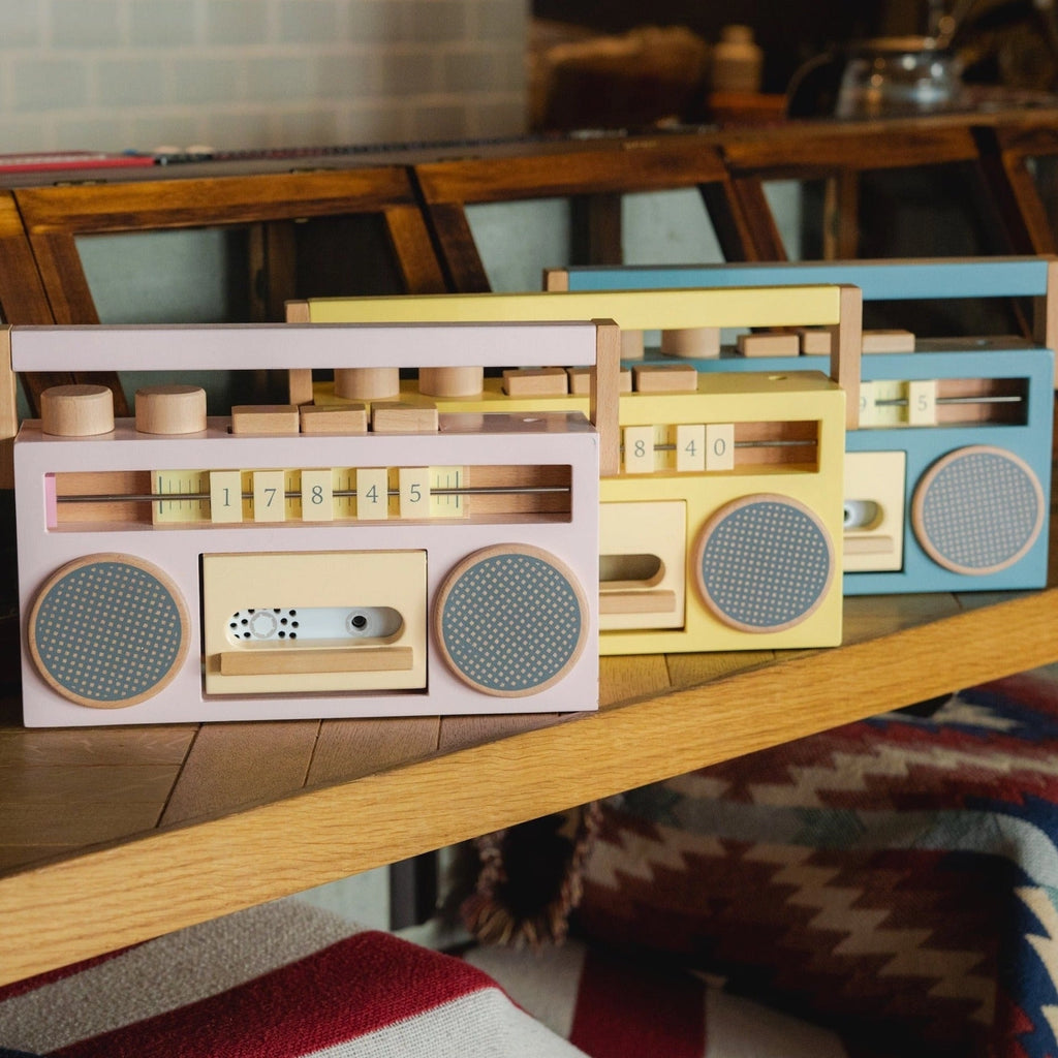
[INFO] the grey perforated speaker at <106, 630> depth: 33.9 inches.
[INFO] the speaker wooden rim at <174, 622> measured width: 2.6 inches.
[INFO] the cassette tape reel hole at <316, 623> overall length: 2.8 inches.
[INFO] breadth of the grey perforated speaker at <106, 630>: 2.5 inches.
